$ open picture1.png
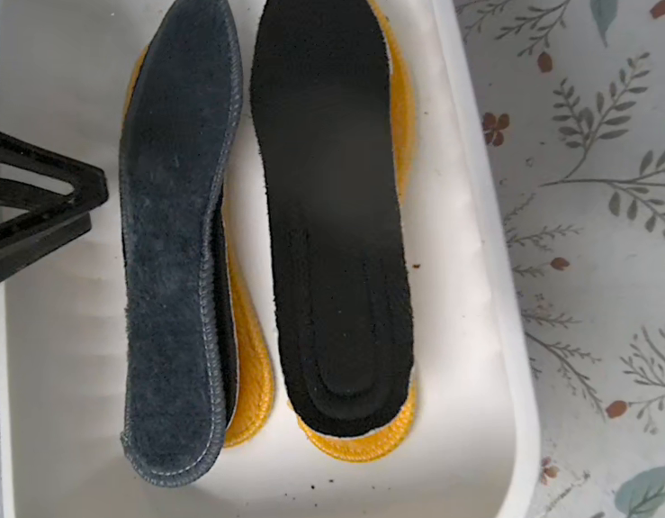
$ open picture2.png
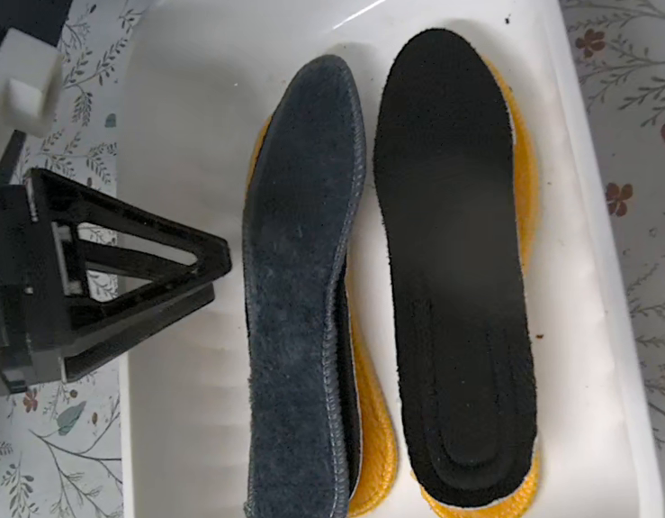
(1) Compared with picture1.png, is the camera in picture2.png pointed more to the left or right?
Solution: left
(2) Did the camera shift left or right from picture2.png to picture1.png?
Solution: right
